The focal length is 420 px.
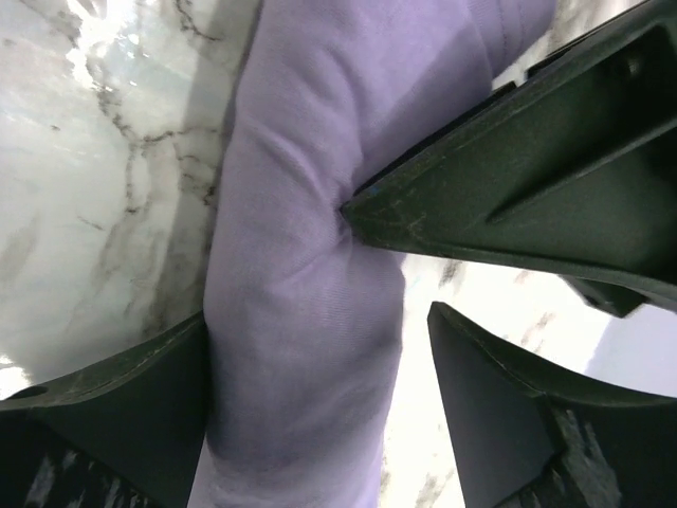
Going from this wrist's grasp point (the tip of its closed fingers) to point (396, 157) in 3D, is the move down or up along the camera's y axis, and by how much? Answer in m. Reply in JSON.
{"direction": "up", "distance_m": 0.048}

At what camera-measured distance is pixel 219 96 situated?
0.129m

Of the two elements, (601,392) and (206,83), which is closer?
(601,392)

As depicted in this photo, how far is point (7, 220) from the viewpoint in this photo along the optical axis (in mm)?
106

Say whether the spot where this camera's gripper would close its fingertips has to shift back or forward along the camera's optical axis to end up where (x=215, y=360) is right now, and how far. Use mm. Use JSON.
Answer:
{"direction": "back", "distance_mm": 23}

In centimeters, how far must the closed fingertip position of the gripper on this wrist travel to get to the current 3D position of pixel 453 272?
11.8

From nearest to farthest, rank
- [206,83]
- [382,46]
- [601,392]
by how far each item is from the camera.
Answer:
[601,392] → [382,46] → [206,83]

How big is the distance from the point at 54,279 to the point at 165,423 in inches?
2.16

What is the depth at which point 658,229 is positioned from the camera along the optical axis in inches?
4.22

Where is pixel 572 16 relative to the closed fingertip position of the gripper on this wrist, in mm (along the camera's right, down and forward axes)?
(140, -158, 88)

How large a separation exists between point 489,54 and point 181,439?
0.439 ft

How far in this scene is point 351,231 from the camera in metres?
0.119

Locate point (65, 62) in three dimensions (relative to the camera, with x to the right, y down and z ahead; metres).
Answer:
(-0.070, -0.049, 0.103)

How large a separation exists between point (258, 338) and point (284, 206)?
3.8 cm

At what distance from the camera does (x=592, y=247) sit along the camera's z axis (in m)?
0.107

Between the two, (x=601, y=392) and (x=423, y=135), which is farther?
(x=423, y=135)

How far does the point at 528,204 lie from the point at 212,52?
3.96 inches

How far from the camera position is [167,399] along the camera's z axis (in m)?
0.100

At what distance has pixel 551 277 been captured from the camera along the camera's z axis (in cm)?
33.5

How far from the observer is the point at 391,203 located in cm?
10.3

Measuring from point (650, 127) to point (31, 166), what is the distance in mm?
150

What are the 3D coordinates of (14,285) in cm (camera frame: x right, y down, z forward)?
(-8.9, 0.8, 11.1)

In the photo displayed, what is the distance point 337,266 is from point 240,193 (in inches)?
1.33

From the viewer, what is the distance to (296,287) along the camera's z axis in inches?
4.44

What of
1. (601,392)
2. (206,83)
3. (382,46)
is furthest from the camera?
(206,83)

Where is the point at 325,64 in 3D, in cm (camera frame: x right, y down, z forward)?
(-0.4, -4.8, 10.2)

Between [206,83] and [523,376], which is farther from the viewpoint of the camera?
[206,83]
